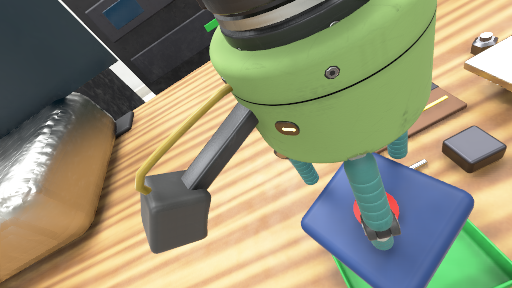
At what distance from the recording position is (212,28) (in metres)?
1.42

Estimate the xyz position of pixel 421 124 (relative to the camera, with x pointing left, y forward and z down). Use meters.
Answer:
(-0.273, 0.403, -0.032)

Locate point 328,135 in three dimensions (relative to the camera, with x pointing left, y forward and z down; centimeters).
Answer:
(-2.6, 8.8, -0.3)

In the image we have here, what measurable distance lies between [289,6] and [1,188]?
742 millimetres

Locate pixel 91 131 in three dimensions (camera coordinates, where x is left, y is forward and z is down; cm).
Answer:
(53.4, 79.4, -4.1)

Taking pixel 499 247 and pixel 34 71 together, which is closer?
pixel 499 247

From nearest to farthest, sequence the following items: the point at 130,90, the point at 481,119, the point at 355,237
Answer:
the point at 355,237, the point at 481,119, the point at 130,90

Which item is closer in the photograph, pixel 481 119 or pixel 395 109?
pixel 395 109

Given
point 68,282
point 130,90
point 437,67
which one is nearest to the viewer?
point 437,67

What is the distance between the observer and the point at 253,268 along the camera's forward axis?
15.60 inches

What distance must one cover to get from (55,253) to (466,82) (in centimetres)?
103.2

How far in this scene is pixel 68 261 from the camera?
0.62 meters

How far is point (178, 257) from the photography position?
0.48m

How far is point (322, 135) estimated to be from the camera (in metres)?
0.09

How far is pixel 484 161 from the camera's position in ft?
1.05

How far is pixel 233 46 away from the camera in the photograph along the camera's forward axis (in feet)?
0.29

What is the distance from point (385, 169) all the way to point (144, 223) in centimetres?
17.5

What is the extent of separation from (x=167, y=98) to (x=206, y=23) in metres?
0.68

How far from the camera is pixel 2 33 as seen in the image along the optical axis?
0.66 meters

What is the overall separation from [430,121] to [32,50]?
100.7 cm

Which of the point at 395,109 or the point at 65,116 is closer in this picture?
the point at 395,109

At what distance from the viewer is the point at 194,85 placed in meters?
0.91

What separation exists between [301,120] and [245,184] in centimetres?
43.8
